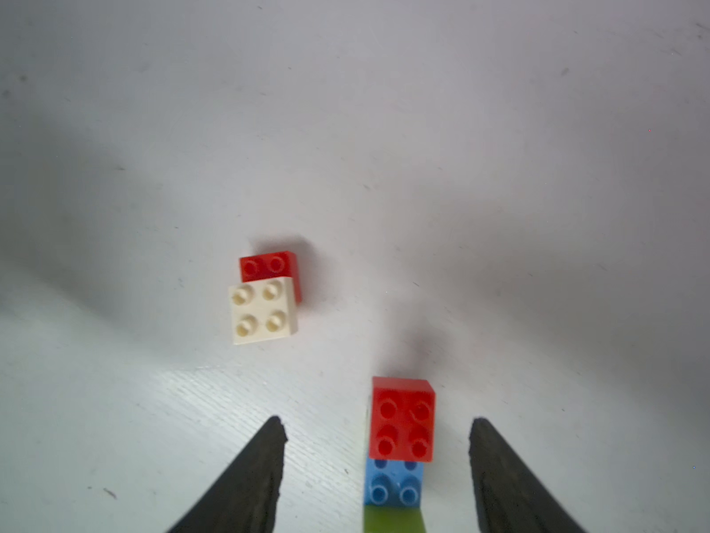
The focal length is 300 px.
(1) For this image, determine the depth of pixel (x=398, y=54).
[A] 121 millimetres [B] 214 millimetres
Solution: [B]
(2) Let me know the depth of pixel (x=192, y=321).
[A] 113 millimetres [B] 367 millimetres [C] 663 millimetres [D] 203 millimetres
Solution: [D]
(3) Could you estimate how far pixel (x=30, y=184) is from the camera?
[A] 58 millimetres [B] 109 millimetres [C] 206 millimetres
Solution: [C]
